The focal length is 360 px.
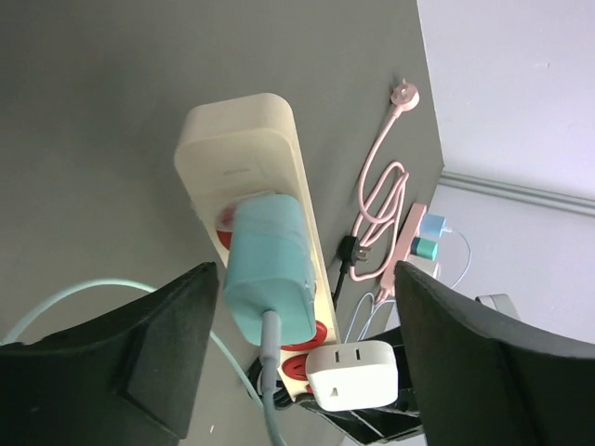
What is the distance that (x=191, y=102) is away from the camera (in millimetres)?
234

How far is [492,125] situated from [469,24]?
24.7 centimetres

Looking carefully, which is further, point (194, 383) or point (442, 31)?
point (442, 31)

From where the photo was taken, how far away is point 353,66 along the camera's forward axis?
39.8cm

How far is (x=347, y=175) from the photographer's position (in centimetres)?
45.8

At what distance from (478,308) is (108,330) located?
0.091 meters

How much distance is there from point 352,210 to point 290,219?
393 millimetres

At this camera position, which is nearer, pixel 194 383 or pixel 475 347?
pixel 475 347

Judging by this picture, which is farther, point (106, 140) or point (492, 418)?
point (106, 140)

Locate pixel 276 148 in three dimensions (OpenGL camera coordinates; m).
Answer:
(-0.008, 0.023, -0.113)

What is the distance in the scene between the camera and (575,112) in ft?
1.864

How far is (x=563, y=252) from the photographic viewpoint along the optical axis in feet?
2.618

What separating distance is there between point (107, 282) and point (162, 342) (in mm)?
144

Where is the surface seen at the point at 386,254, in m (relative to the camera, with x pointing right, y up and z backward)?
(0.159, -0.058, -0.687)

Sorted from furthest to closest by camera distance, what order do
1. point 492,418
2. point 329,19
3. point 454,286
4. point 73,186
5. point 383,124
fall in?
1. point 454,286
2. point 383,124
3. point 329,19
4. point 73,186
5. point 492,418

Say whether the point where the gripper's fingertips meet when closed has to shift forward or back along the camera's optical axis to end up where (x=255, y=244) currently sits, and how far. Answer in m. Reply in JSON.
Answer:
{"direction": "back", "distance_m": 0.038}

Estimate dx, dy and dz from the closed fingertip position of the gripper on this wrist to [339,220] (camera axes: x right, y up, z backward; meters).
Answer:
(0.048, 0.023, -0.326)

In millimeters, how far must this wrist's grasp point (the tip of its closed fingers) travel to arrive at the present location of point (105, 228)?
130

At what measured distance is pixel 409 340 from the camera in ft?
0.411

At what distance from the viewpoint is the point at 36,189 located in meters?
0.173

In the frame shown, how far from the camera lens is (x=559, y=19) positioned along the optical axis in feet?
1.448

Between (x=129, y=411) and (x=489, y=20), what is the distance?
587 mm

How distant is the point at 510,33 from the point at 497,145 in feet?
0.980

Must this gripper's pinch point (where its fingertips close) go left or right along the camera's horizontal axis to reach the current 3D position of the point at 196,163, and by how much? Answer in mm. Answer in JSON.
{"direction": "left", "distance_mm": 34}

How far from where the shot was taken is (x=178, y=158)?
0.113 m

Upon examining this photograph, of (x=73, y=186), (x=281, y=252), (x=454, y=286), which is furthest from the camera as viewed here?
(x=454, y=286)

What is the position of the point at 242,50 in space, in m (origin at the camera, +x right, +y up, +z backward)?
(-0.043, 0.124, -0.258)
